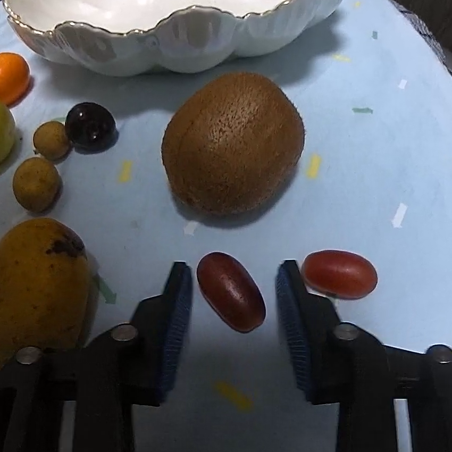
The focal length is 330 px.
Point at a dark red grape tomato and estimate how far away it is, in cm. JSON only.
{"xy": [230, 290], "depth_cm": 11.3}
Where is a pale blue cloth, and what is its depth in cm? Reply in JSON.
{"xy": [415, 148], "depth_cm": 16.6}
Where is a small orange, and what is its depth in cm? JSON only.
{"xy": [3, 78], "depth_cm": 18.4}
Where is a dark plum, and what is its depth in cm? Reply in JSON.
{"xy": [91, 125], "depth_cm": 16.0}
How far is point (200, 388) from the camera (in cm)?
10.1
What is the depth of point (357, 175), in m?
0.156
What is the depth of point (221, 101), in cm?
12.1
